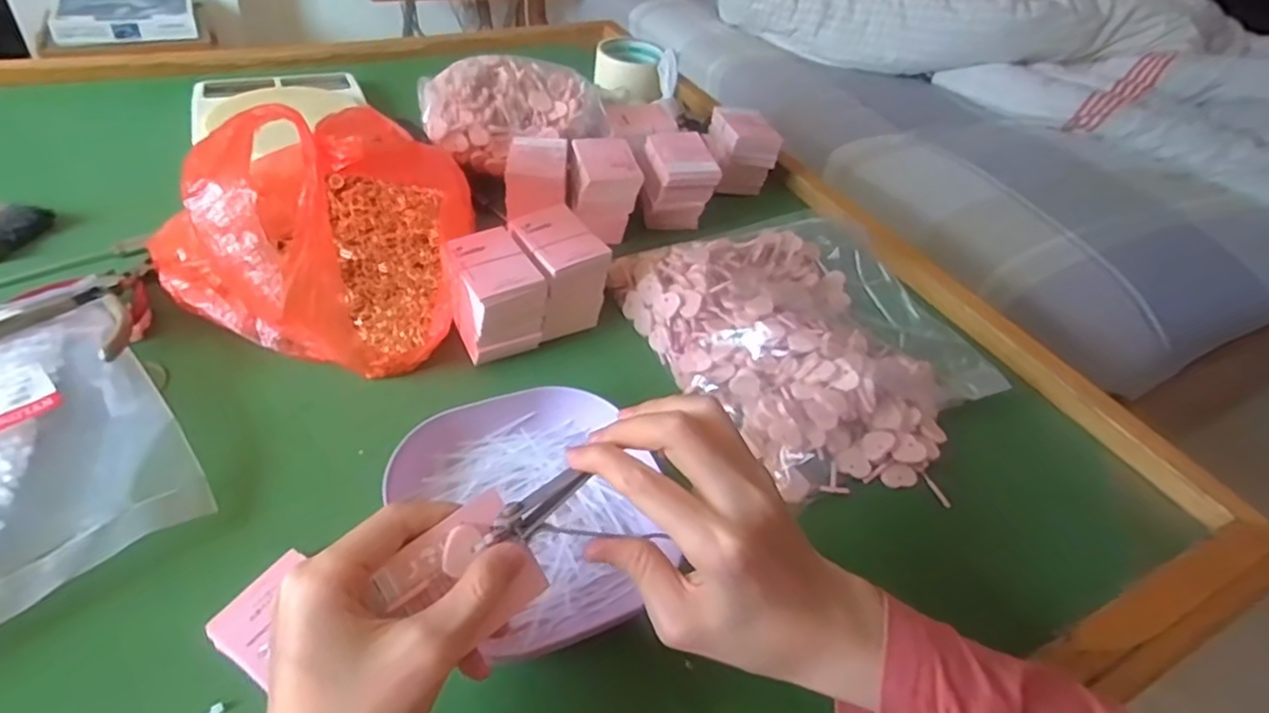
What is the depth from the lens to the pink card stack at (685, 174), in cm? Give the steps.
Edges: (680, 130), (680, 230)
True span across the line of sight ≈ 9.1 cm
Span in the image = 230 - 130 = 100 px
Focal length ≈ 670 px
Depth = focal length · true span / span in the image = 670 · 9.1 / 100 = 61.0 cm
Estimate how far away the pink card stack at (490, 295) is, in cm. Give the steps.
Edges: (479, 231), (514, 355)
True span across the line of sight ≈ 9.0 cm
Span in the image = √((514 - 479)² + (355 - 231)²) = 129 px
Depth = focal length · true span / span in the image = 670 · 9.0 / 129 = 46.7 cm
